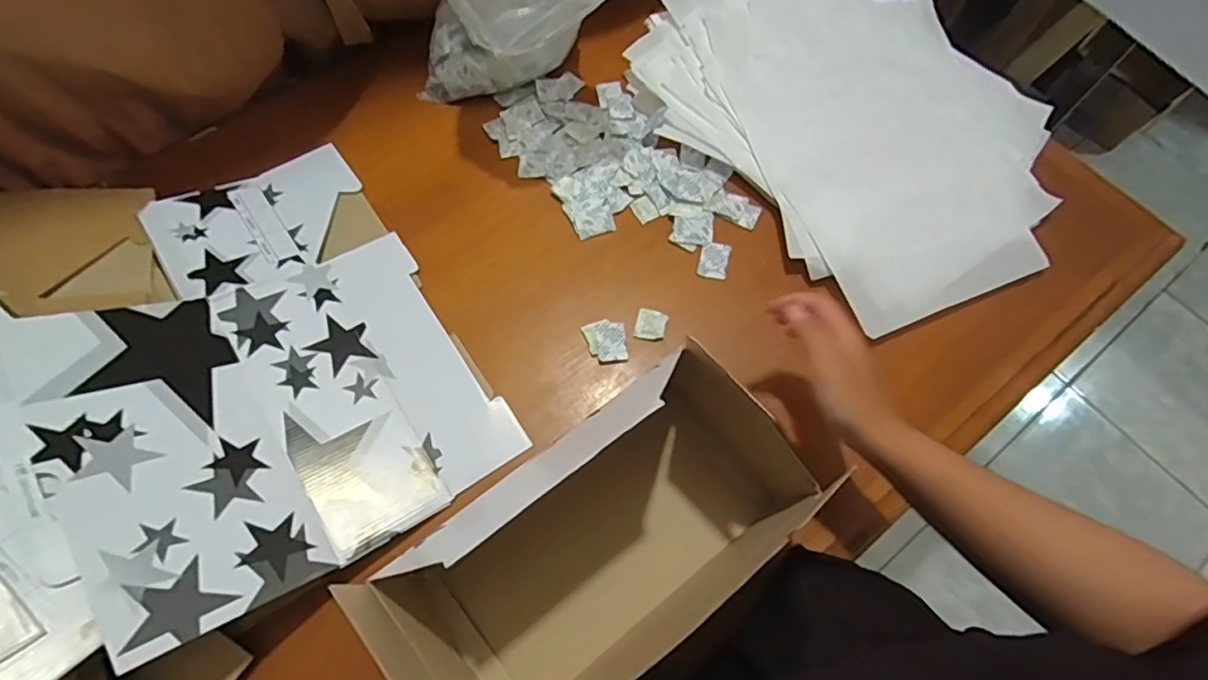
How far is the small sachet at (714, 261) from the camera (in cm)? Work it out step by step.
Opposite edges: (717, 242), (710, 279)
Real size ≈ 3.9 cm
Size in pixels = sqrt((717 - 710)^2 + (279 - 242)^2) = 38 px
Focal length ≈ 590 px
Depth = focal length * real size / size in pixels = 590 * 3.9 / 38 = 60.6 cm
